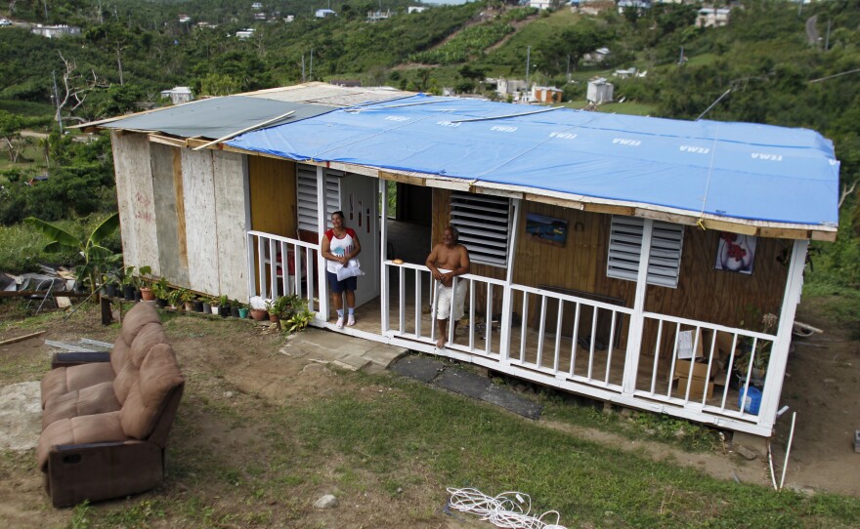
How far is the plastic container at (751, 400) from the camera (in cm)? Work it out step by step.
Edges: (750, 385), (750, 414)
Real span ≈ 28.7 cm
Span in the image = 414 - 385 = 29 px
Focal length ≈ 710 px
Distance = focal length * real span / span in the image = 710 * 28.7 / 29 = 702.7 cm
